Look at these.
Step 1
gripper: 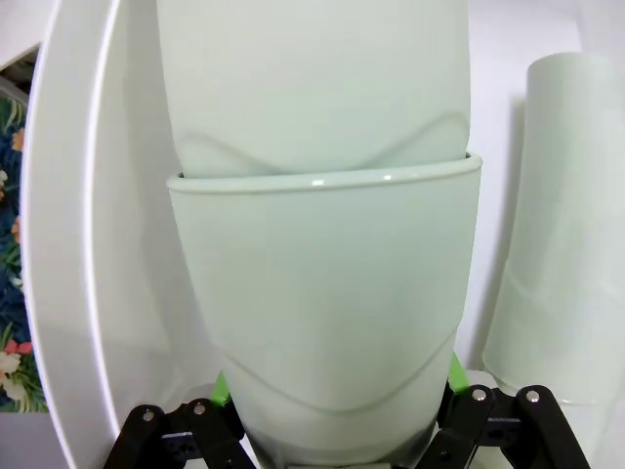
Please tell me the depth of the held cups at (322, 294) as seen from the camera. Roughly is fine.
6 centimetres.
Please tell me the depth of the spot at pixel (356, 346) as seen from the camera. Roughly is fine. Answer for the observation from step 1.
7 centimetres.
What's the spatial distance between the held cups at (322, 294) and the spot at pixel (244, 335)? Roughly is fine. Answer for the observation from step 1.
2 centimetres.
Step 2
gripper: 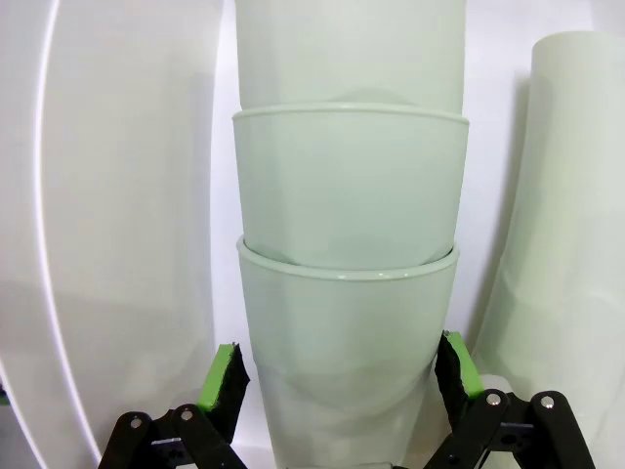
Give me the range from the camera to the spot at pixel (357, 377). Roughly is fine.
11 centimetres.
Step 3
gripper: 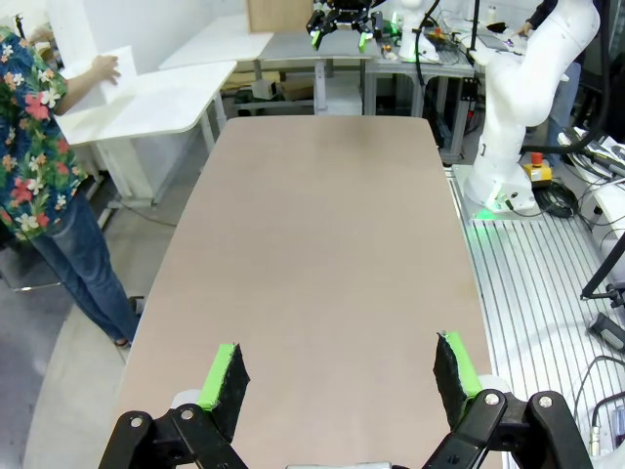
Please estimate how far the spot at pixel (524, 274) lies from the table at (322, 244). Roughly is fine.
51 centimetres.
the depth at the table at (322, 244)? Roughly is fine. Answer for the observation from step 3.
68 centimetres.
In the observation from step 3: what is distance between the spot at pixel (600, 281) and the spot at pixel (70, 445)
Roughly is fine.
203 centimetres.
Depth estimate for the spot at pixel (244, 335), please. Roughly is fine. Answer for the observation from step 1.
7 centimetres.
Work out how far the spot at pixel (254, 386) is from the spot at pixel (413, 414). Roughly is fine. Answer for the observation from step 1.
4 centimetres.
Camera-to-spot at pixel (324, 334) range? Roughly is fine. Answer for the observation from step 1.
7 centimetres.
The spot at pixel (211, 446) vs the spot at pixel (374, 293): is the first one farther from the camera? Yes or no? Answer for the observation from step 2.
No.
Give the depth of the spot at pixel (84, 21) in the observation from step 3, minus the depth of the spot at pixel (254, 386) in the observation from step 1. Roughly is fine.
121 centimetres.
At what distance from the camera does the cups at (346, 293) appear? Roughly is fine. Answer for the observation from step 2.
10 centimetres.
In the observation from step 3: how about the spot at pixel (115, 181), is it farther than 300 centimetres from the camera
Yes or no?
No.
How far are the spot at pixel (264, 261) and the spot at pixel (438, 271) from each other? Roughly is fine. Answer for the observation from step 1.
4 centimetres.
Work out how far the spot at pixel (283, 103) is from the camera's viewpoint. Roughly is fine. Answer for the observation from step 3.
206 centimetres.
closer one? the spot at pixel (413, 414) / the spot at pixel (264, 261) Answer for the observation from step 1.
The spot at pixel (264, 261).
